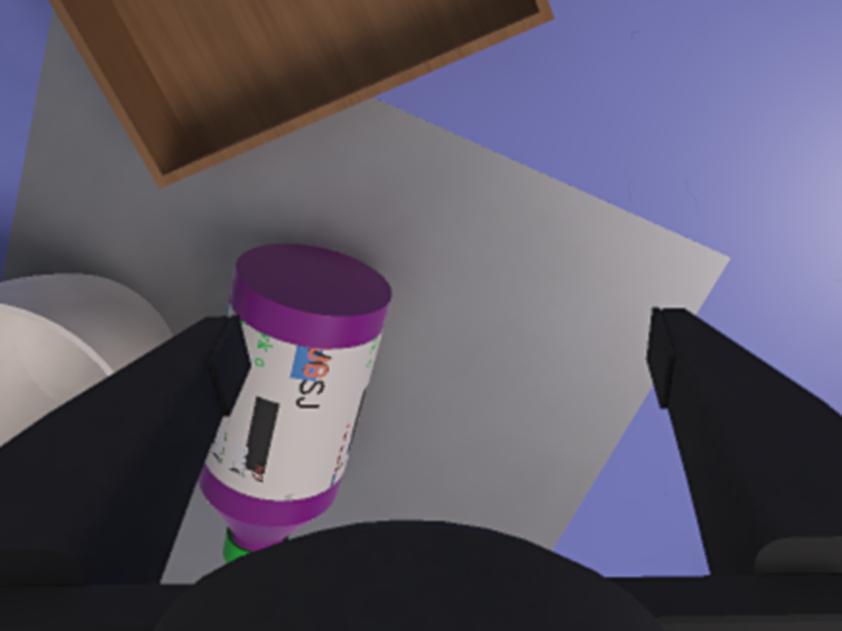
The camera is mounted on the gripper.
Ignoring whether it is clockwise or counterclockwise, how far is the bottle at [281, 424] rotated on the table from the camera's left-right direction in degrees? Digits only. 75
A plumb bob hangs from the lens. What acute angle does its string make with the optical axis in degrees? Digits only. 26
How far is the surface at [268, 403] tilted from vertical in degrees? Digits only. 87
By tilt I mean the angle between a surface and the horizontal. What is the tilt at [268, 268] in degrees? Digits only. 90
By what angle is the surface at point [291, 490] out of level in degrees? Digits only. 28
